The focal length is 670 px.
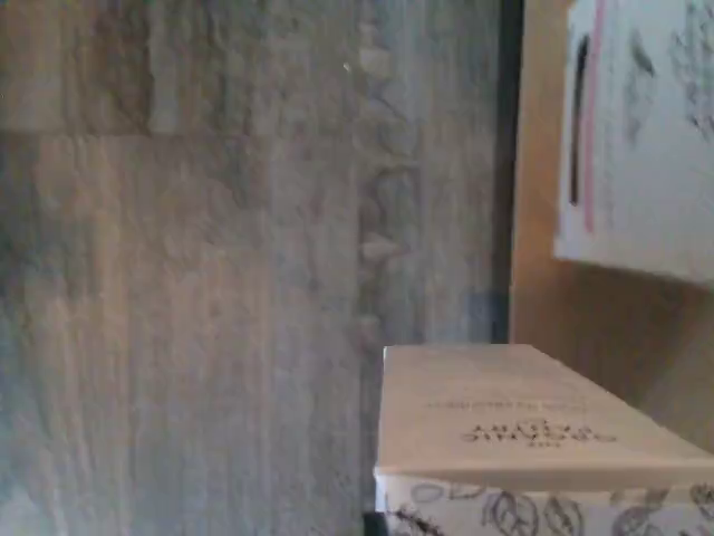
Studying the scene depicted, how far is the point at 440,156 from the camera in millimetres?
409

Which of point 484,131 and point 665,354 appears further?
point 484,131

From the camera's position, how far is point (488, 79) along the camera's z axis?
40.4 cm

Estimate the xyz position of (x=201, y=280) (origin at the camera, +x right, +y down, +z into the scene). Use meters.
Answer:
(-0.102, 0.000, 0.417)

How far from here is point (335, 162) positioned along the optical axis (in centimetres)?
40.9

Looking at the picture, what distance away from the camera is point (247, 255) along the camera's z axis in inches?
16.33

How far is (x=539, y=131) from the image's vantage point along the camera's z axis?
13.26 inches

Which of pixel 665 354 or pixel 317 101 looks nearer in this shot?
pixel 665 354

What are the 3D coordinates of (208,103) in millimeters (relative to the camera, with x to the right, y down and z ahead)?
(-96, -106, 407)

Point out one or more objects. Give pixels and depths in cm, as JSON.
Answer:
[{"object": "pink-banded carton", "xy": [635, 135], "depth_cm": 22.6}]

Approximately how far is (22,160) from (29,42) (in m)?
0.070

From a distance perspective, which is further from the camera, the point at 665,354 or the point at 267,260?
the point at 267,260

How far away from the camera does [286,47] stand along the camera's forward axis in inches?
15.89

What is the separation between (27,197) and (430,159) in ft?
0.809

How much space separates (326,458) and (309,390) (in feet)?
0.147

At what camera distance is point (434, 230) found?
1.355 ft

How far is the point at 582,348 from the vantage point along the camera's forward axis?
1.136 ft

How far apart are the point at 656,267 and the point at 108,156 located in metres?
0.325
